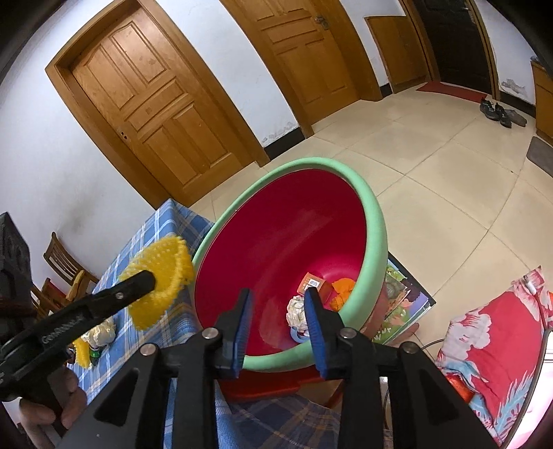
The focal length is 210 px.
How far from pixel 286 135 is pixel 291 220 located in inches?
57.45

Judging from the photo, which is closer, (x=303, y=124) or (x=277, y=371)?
(x=277, y=371)

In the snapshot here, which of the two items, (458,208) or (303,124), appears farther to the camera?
(303,124)

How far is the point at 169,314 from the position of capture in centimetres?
18.6

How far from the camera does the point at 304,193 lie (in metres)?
0.288

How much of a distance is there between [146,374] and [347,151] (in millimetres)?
1428

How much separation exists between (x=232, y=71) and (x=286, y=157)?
797 millimetres

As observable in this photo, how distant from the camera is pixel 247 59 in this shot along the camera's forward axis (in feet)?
3.567

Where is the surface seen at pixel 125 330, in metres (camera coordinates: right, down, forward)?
(-0.203, 0.121, 0.212)

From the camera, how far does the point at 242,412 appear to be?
0.181 metres

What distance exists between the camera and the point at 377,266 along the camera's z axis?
14.4 cm

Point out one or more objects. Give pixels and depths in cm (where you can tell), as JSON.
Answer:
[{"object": "white crumpled wad", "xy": [296, 311], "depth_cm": 38.3}, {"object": "red floral cushion", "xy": [491, 338]}, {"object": "small orange box", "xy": [313, 282]}]

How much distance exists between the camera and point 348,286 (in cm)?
38.2

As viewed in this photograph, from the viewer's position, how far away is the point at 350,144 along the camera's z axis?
1268mm

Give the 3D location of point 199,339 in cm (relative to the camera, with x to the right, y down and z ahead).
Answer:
(-3.0, 3.9, 7.3)

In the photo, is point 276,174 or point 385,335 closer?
point 276,174

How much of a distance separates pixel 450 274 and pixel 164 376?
77.7cm

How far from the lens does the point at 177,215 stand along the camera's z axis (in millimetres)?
376
